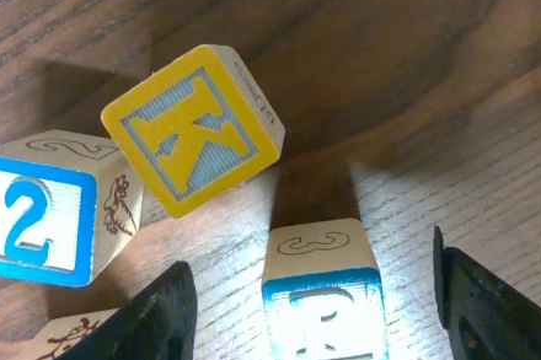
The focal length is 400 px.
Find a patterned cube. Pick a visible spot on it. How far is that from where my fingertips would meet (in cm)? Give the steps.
Where the fingertips would meet: pixel (306, 292), depth: about 9.5 cm
Patterned cube: pixel (320, 278), depth: about 9.6 cm
Ahead = object depth - fingertip depth = 9.6 - 9.5 = 0.1 cm
Right of the fingertips: about 0.3 cm
Down from the fingertips: about -0.3 cm
Total distance = sqrt(ahead^2 + right^2 + down^2) = sqrt(0.1^2 + 0.3^2 + (-0.3)^2) = 0.4 cm
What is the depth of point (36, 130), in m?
0.12
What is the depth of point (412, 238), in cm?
12.8
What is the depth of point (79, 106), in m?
0.12
